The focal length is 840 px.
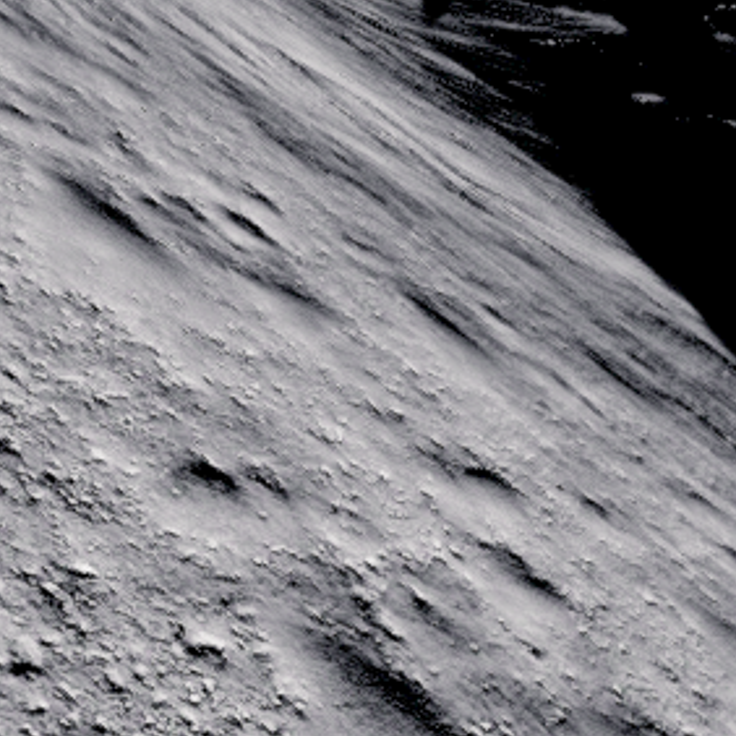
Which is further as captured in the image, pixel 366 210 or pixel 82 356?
pixel 366 210

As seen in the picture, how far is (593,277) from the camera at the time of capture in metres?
17.9

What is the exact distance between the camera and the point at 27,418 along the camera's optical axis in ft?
12.4

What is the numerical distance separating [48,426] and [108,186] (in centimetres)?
330

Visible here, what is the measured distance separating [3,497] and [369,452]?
2.70m

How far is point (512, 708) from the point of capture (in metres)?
4.29

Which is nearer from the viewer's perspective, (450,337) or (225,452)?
(225,452)

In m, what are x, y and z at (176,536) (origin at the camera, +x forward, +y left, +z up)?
(3.78, 0.87, -0.75)

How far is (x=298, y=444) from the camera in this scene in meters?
5.11

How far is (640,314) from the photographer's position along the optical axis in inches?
686

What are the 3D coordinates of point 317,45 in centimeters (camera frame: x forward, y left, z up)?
(2325, 147, 916)

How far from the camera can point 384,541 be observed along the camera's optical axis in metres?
4.82

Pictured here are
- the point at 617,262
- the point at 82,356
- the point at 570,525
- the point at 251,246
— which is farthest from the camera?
the point at 617,262

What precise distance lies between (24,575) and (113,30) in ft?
32.9

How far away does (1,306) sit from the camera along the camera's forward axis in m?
4.37

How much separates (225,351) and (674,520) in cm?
510

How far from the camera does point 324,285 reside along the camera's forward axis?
25.7 feet

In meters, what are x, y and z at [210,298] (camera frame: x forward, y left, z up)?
(6.04, 1.16, 0.52)

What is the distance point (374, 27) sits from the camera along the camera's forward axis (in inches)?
1281

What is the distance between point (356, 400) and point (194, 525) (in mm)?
2402

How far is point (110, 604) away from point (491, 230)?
13.7m

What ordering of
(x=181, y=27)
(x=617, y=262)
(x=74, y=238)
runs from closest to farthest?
(x=74, y=238) < (x=181, y=27) < (x=617, y=262)

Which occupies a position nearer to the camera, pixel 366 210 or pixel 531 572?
pixel 531 572
